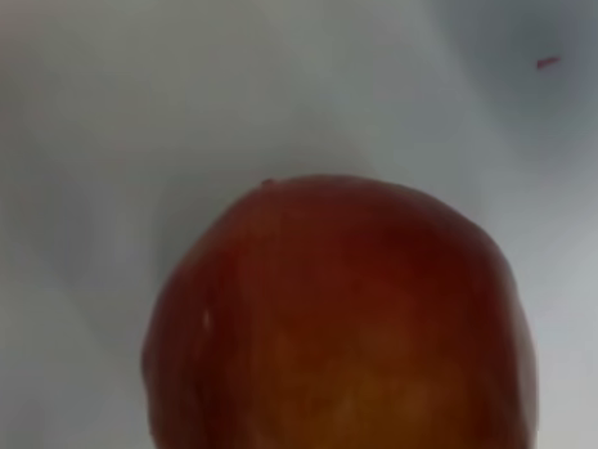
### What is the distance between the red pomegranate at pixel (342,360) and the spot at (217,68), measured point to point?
8.6 centimetres

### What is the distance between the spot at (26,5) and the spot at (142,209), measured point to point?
4.8 centimetres

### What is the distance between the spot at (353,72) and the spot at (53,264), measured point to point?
7.6 centimetres

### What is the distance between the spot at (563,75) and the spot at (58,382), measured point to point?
12.9 centimetres

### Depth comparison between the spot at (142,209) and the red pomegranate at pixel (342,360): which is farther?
the spot at (142,209)

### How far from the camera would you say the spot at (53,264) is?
16.3 centimetres

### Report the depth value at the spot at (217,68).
16.9 centimetres

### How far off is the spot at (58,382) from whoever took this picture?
16.2 centimetres

